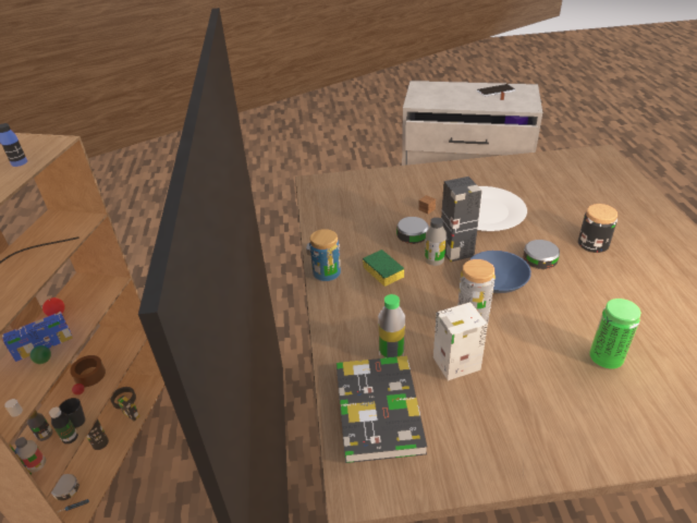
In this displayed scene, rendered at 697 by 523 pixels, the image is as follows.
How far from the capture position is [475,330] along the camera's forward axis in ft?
3.586

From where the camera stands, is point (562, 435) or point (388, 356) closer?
point (562, 435)

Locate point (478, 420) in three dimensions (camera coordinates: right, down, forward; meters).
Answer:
(0.247, 0.301, 1.084)

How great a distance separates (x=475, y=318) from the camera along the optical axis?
43.56 inches

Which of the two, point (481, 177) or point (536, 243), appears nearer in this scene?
point (536, 243)

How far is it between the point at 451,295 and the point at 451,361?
0.862 feet

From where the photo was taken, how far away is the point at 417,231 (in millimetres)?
1505

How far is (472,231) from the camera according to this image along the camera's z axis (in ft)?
4.632

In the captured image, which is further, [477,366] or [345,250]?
[345,250]

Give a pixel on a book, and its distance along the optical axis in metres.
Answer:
[379,410], 1.082 metres

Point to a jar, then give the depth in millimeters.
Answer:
(477, 286), 1181 millimeters

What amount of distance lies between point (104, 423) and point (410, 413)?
158.3 cm

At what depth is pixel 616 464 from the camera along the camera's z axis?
1.000 m

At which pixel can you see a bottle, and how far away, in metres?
(435, 242), 1.401 metres

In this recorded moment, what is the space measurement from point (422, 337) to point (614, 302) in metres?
0.395

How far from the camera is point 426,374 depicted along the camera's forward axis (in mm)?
1176

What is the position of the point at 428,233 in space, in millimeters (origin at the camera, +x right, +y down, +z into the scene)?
(197, -68, 1403)

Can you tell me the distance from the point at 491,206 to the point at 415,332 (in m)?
0.551

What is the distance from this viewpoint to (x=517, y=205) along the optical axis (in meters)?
1.620

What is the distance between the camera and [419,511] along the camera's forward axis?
951 mm

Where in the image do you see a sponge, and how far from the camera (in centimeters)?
(383, 267), 140.1 centimeters
